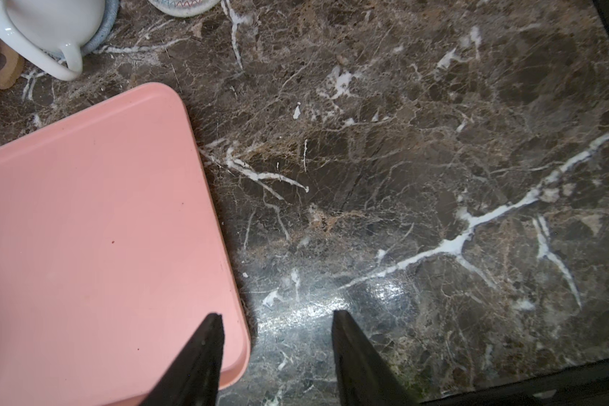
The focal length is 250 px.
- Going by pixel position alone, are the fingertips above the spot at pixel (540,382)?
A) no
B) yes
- B)
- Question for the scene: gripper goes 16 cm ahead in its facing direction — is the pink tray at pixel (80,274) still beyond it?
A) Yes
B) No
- B)
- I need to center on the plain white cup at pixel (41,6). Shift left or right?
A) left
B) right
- A)
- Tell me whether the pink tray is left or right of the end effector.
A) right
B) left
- B)
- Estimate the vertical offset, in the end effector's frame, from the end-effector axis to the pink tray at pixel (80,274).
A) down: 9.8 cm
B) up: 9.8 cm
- A)
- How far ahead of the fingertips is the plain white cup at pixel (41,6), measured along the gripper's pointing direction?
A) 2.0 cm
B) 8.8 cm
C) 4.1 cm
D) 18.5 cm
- D)
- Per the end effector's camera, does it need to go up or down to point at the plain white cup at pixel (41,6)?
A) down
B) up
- B)
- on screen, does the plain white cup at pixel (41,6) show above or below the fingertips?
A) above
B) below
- A)
